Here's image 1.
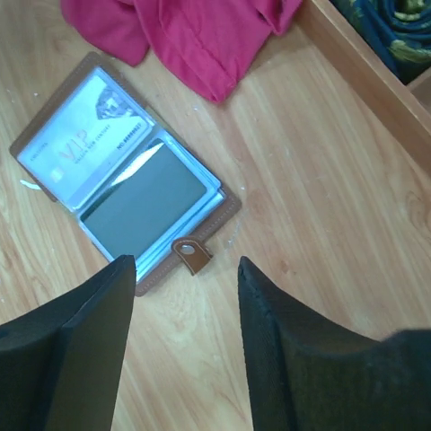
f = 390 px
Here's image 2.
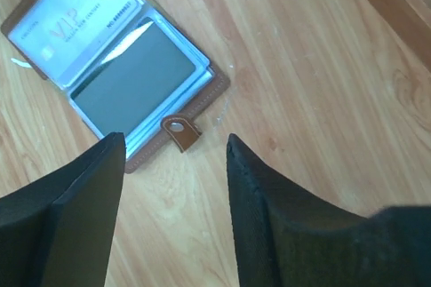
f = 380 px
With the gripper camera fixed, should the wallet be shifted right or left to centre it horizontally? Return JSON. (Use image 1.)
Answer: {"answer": "right"}
